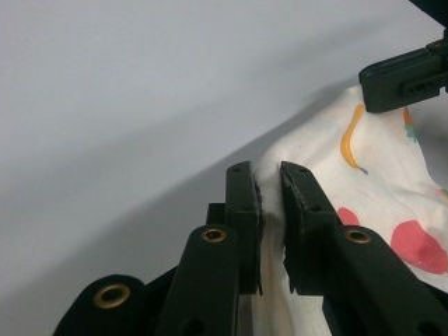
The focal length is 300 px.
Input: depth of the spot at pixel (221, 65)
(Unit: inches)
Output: 8.1 in
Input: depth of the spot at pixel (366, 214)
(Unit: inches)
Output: 5.5 in
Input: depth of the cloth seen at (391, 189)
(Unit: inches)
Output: 6.5 in
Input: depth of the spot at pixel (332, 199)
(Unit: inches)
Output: 5.3 in
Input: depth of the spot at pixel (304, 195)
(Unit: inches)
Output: 3.2 in
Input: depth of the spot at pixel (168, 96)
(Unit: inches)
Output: 7.0 in
